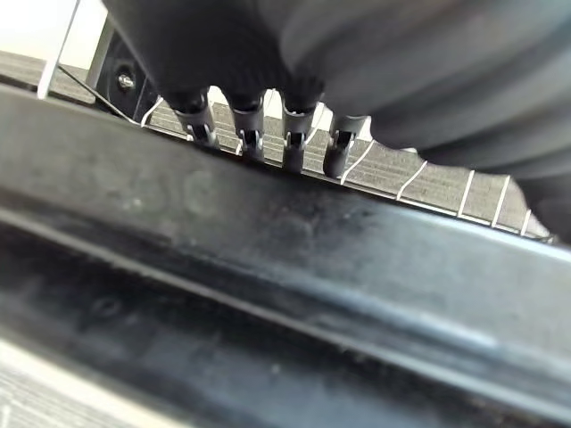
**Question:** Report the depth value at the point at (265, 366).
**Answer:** 5.0 cm

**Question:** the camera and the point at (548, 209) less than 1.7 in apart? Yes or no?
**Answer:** no

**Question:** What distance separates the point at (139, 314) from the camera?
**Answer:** 5.3 cm

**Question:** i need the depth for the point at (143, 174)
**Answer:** 6.2 cm

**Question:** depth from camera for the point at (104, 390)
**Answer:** 4.7 cm

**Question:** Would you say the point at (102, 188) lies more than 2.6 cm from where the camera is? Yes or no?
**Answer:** yes

